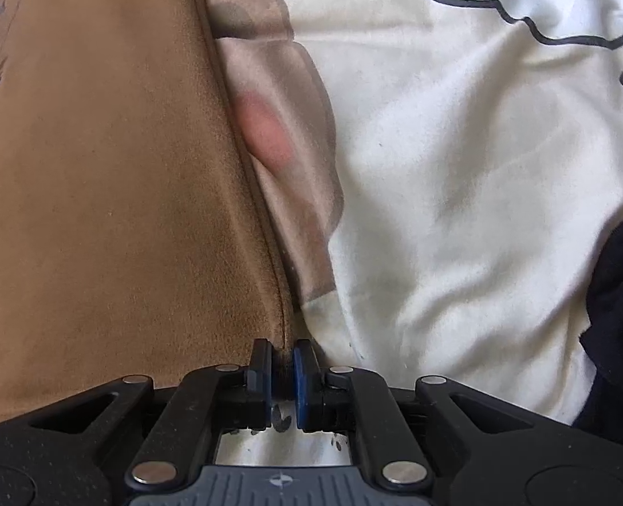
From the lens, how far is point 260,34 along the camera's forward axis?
17.3 cm

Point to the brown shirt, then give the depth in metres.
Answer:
(70, 181), 0.201 metres

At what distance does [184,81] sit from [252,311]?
108 mm

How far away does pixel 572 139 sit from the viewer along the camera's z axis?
0.13 metres

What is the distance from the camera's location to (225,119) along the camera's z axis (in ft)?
0.54

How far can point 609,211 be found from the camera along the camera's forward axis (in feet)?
0.39

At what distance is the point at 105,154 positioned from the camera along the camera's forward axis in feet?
0.63

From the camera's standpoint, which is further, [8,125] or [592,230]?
[8,125]

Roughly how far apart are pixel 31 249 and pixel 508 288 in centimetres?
24.1

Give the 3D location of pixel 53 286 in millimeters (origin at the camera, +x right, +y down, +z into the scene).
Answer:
(-133, 18, 192)

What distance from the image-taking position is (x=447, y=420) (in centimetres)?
7.2

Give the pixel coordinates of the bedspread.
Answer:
(460, 181)

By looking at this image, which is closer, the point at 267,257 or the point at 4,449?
the point at 4,449

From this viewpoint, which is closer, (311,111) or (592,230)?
(592,230)

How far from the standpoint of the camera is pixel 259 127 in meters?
0.17

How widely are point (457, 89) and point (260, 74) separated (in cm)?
7.9

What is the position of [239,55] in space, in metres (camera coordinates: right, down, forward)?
(-0.030, -0.086, 0.170)

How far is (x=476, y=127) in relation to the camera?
13.8cm

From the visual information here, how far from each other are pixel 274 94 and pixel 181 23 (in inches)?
2.82
